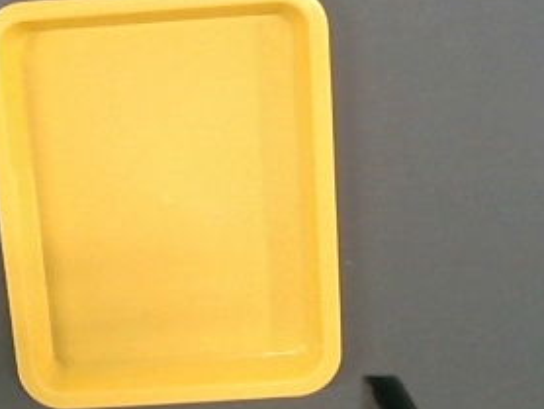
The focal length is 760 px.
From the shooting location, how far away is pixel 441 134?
0.630m

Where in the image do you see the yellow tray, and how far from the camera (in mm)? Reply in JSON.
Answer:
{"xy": [163, 192], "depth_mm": 618}

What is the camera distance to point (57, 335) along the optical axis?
0.642 meters

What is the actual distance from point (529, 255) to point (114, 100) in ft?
1.198

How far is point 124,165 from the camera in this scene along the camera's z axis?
60.9cm

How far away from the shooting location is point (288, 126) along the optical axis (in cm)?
61.4

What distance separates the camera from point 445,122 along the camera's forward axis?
2.058 feet

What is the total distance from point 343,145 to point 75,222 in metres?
0.228

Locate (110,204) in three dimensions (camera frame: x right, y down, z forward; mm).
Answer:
(-134, 0, 616)

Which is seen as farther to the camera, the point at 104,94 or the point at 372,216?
the point at 372,216

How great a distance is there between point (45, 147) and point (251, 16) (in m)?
0.196

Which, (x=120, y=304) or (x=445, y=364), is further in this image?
(x=445, y=364)

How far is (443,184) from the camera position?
2.102ft

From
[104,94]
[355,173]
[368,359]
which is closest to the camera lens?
[104,94]

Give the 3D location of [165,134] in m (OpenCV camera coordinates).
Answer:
(-0.087, -0.057, 0.606)

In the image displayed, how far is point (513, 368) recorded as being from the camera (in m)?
0.688

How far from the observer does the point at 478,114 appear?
24.74 inches

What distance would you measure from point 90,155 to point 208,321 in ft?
0.569
